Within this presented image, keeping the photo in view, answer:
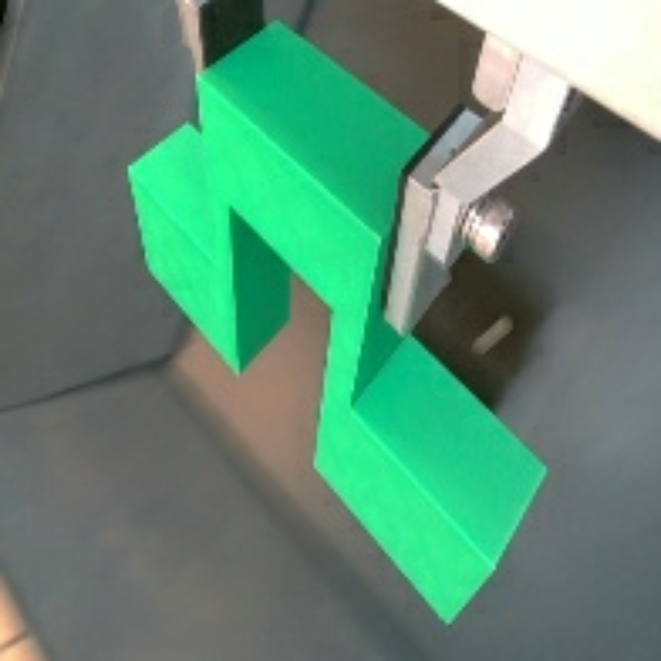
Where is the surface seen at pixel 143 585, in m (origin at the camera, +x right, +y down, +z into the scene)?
(-0.159, 0.162, 0.436)

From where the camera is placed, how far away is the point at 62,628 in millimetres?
416

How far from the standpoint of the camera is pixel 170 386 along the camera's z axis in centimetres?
52.1

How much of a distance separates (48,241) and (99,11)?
158mm

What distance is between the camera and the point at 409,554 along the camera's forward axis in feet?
0.553

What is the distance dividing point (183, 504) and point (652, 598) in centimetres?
35.9

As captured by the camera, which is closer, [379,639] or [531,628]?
[531,628]

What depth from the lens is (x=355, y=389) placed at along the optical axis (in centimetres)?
15.4

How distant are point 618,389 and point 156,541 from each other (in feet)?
1.219

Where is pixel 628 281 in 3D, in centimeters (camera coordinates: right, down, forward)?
(19.5, -2.4, 36.0)

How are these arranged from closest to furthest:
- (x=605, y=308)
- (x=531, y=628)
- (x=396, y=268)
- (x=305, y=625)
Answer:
(x=396, y=268), (x=605, y=308), (x=531, y=628), (x=305, y=625)

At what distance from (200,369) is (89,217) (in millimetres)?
149

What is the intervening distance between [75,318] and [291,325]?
8.26 inches

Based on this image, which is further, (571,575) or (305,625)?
(305,625)

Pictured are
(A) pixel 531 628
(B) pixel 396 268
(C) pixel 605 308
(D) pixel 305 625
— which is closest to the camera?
(B) pixel 396 268

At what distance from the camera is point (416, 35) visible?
41.3cm

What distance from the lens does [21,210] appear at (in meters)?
0.439

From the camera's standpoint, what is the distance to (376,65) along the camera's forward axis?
42.7 cm

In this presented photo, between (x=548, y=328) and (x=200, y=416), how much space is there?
31.4 cm

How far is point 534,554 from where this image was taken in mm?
390

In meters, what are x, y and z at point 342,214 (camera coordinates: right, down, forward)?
(0.002, -0.020, 0.120)

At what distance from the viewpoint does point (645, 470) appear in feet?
1.182
